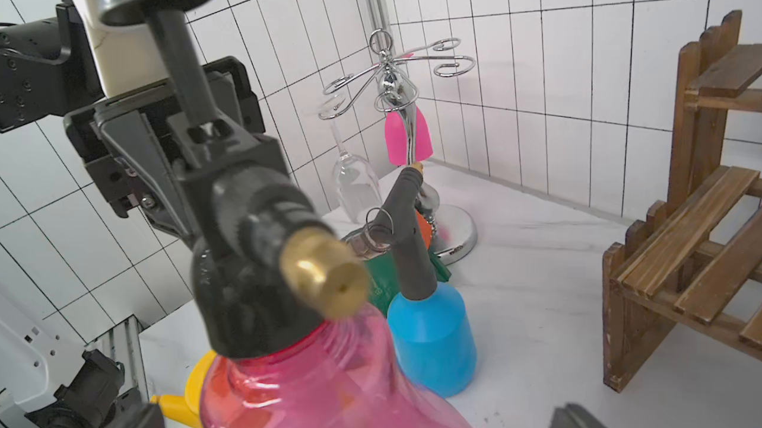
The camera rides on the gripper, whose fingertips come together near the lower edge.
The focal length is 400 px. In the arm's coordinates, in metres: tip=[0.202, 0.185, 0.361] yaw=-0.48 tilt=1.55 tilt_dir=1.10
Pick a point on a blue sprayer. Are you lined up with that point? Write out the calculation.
Blue sprayer: at (434, 339)
Where the gripper would land if lowered vertically: below the picture
Offset right in the picture ≈ 0.015 m
Offset up in the picture ≈ 0.253 m
Picture right, in the arm's axes = (cos(yaw), sin(yaw)) = (cos(-0.48), sin(-0.48)) = (0.887, -0.462)
Picture up, in the arm's axes = (-sin(yaw), cos(yaw)) = (0.462, 0.887)
Move = offset right × picture right + offset up × picture up = 0.015 × (0.887, -0.462) + 0.253 × (0.462, 0.887) = (0.130, 0.217) m
Goal = tip + move = (0.202, 0.185) + (0.130, 0.217) = (0.332, 0.402) m
Length of the move = √(0.130² + 0.217²) = 0.253 m
Lined up (within 0.02 m)? 0.253 ≥ 0.02, so no
